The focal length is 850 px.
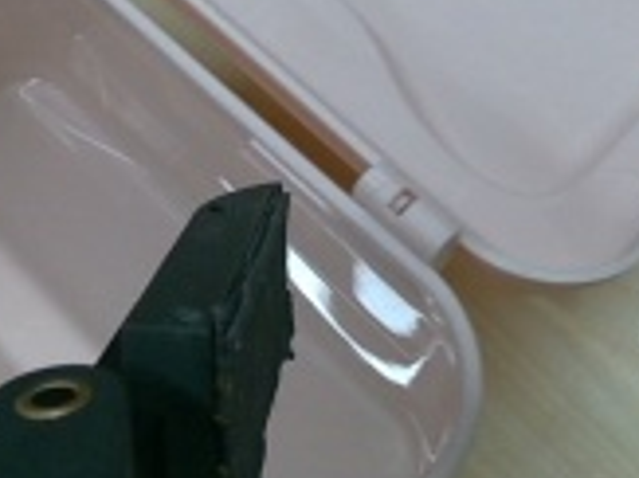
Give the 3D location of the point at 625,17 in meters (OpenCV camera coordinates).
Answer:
(0.078, -0.057, 0.209)

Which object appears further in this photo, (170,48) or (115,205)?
(115,205)

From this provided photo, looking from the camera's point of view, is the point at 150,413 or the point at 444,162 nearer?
the point at 150,413

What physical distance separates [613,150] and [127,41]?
0.11m

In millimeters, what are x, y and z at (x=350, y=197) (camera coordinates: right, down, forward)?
(6, -8, 154)

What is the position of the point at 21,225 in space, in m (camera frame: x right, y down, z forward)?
(-0.100, -0.005, 0.296)

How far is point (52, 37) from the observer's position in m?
0.28

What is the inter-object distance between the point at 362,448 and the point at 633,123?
0.13m

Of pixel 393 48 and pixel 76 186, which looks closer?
pixel 393 48

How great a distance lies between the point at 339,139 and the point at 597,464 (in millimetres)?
148

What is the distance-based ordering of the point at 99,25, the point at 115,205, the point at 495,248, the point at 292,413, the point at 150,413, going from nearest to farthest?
the point at 150,413
the point at 495,248
the point at 99,25
the point at 292,413
the point at 115,205

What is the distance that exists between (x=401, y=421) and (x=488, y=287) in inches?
2.05

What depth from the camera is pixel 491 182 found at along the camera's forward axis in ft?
0.58

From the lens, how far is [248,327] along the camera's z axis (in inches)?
3.20

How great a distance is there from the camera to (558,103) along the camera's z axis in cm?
19.5

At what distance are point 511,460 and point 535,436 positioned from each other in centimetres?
1.0

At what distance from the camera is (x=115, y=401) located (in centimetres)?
7.0

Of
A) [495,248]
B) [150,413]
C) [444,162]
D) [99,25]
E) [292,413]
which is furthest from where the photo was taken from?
[292,413]

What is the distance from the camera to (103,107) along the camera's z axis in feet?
0.98

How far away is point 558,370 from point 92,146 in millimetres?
175

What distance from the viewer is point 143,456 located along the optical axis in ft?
0.25

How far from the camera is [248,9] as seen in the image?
0.19m

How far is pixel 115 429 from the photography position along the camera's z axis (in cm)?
6.7
